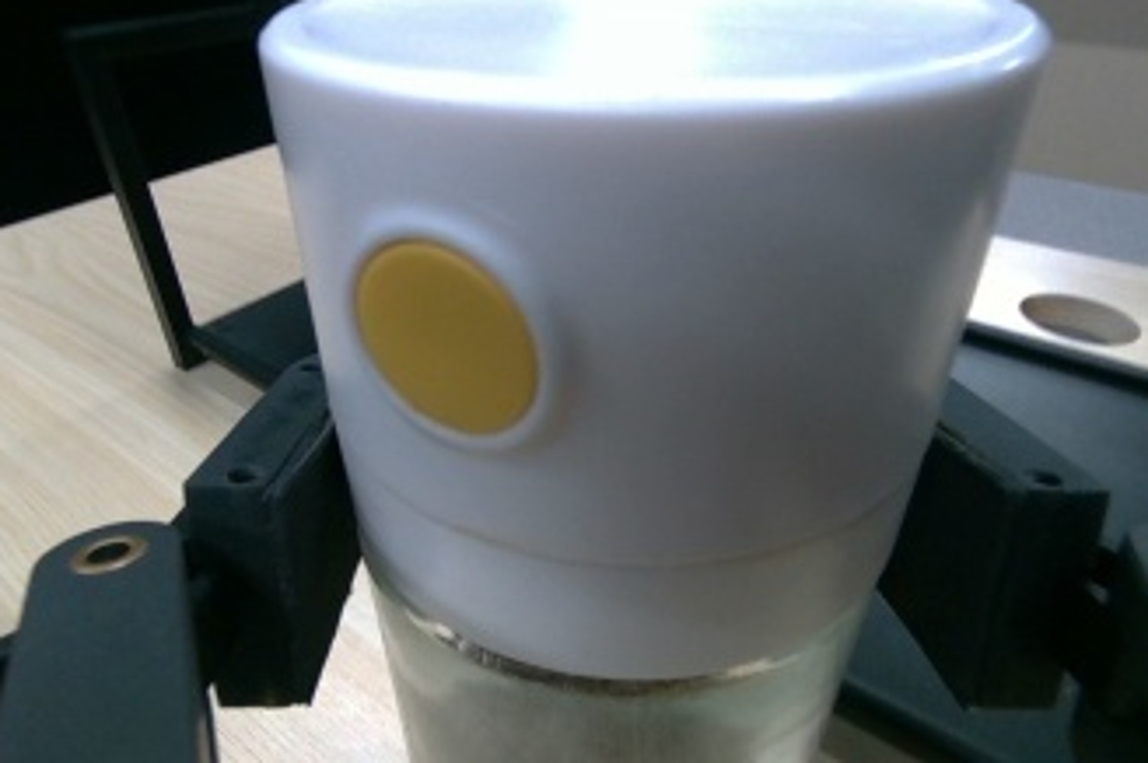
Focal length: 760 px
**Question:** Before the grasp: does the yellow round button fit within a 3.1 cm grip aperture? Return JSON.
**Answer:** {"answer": true}

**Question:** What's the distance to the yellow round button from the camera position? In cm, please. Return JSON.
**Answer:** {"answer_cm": 5.1}

